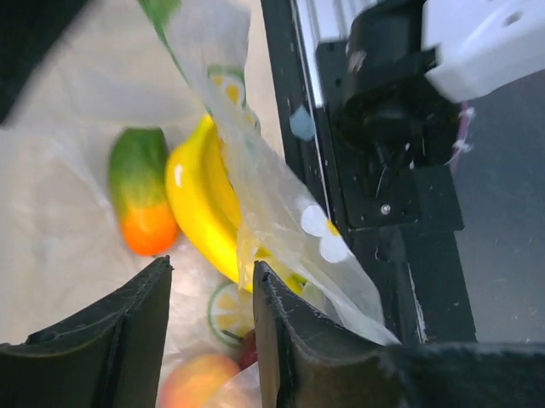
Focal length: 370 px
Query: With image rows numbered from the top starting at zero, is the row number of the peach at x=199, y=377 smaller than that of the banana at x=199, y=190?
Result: No.
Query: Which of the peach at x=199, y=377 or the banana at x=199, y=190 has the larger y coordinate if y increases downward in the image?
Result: The peach.
